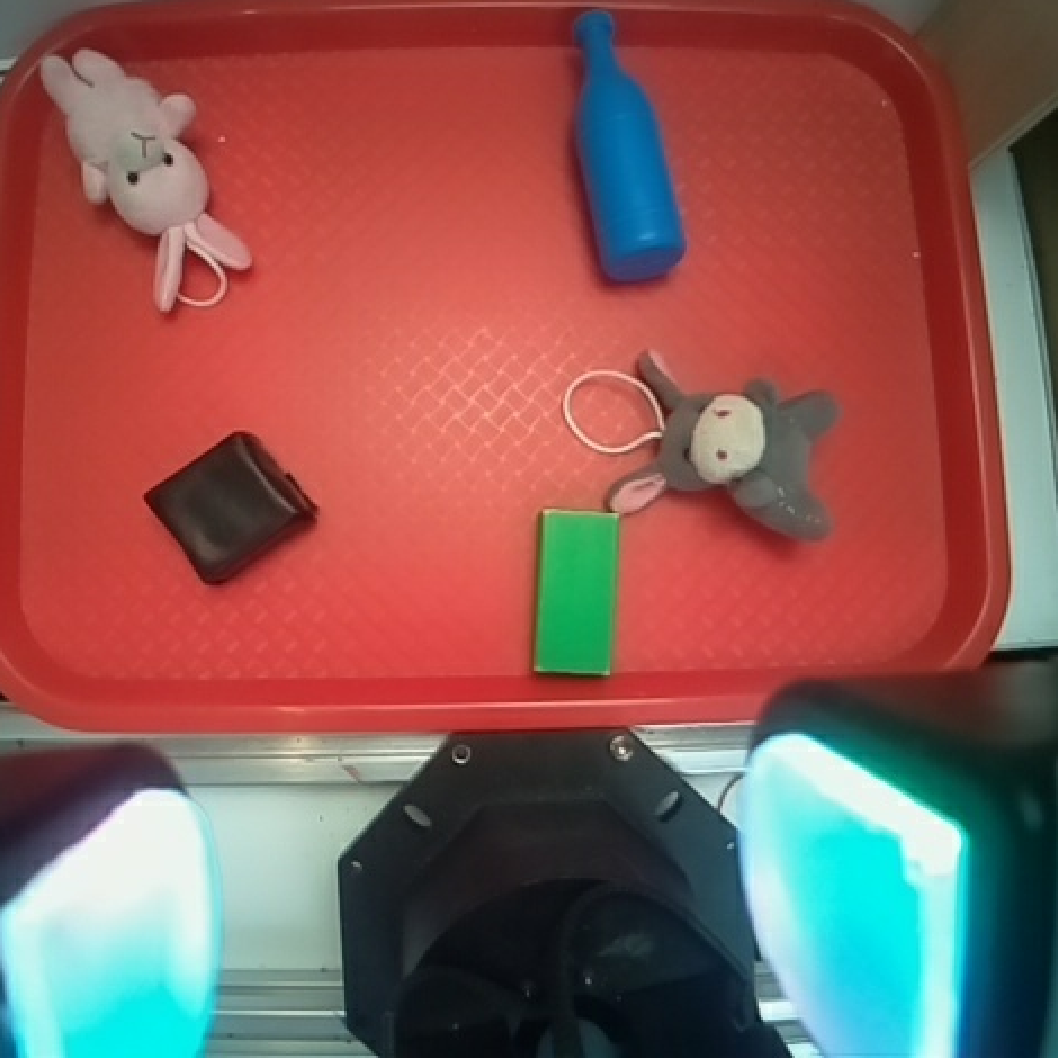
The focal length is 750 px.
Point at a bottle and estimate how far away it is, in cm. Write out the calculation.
Pixel: (624, 151)
Edge pixels: (578, 154), (662, 137)
Size in pixels = √((662 − 578)² + (154 − 137)²) = 86 px
Real size ≈ 3.3 cm
Distance = focal length × real size ÷ size in pixels = 750 × 3.3 ÷ 86 = 28.8 cm
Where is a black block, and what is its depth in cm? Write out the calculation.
Pixel: (232, 505)
Edge pixels: (178, 544), (283, 470)
Size in pixels = √((283 − 178)² + (544 − 470)²) = 128 px
Real size ≈ 4.7 cm
Distance = focal length × real size ÷ size in pixels = 750 × 4.7 ÷ 128 = 27.5 cm
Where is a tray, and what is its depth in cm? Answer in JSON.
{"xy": [476, 692], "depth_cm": 27.8}
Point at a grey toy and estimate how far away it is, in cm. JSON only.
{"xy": [743, 444], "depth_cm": 26.3}
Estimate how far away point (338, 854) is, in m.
0.283
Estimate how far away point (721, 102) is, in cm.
30.6
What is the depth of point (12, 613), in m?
0.280
